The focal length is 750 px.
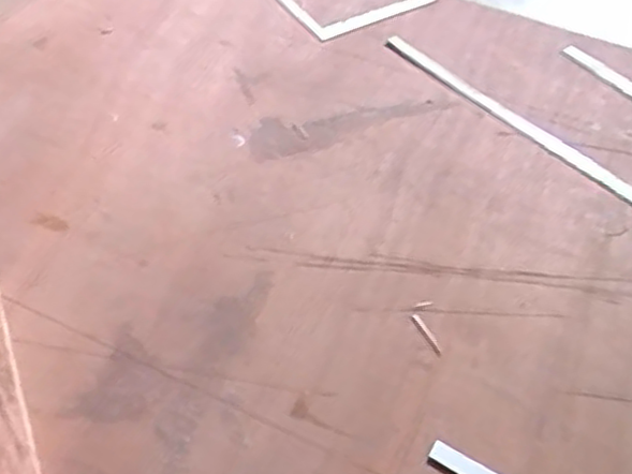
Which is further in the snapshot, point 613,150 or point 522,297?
point 613,150

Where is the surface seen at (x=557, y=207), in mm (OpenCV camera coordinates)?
(165, -20, 519)

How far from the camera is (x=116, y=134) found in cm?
55.2

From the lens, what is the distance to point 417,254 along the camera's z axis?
48.4cm

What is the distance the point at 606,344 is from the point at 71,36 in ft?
1.578

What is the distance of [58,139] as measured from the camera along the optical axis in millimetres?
545

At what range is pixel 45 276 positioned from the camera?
462 millimetres

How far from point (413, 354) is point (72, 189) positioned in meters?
0.255

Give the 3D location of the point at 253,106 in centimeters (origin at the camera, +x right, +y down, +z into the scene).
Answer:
(-4.8, -10.0, 57.6)

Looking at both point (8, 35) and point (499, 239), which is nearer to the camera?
point (499, 239)

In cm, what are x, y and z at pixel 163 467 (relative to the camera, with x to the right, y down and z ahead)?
(-7.8, 11.8, 38.5)

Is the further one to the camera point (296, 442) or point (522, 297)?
point (522, 297)

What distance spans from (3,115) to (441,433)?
392 millimetres

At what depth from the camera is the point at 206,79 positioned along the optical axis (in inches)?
23.54

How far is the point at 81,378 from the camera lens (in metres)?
0.417

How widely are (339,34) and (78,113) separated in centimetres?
22.7

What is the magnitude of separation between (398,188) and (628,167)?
0.168 metres

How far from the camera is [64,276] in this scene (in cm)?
46.2

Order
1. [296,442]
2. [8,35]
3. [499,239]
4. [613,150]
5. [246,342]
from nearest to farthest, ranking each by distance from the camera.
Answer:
1. [296,442]
2. [246,342]
3. [499,239]
4. [613,150]
5. [8,35]

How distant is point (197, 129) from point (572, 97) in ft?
0.956

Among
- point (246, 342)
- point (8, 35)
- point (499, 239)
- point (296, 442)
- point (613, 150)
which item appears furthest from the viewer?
point (8, 35)

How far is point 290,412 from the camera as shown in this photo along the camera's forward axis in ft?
1.337

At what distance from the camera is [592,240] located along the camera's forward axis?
0.500 meters
